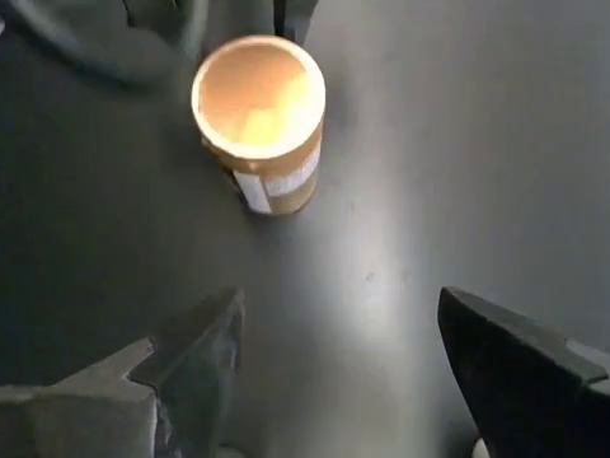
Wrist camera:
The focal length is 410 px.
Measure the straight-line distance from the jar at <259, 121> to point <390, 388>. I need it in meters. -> About 0.182 m, straight-line.
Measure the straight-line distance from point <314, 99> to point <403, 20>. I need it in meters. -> About 0.187 m, straight-line.
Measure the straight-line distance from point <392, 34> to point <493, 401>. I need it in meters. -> About 0.298 m, straight-line.
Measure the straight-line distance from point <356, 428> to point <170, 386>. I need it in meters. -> About 0.219 m, straight-line.
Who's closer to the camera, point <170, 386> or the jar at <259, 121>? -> point <170, 386>
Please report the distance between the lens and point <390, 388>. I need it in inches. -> It's about 10.2 in away.
